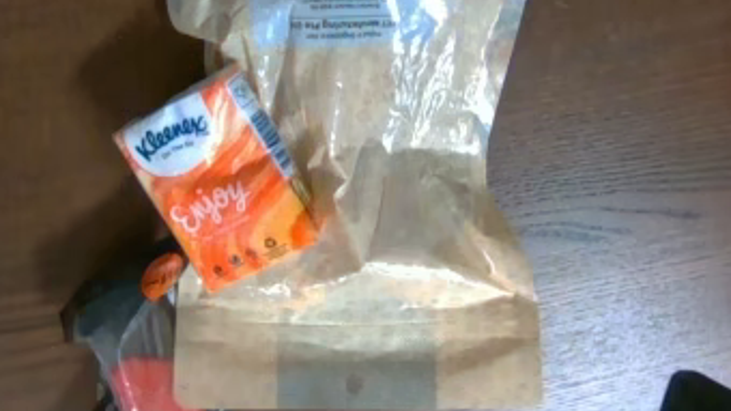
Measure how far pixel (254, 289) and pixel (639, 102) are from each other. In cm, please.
19.4 cm

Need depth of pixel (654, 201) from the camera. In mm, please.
340 mm

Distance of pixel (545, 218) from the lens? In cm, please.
33.4 cm

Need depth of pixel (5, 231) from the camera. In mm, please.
295 mm

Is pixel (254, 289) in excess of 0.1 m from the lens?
yep

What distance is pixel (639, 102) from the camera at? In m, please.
0.326 m

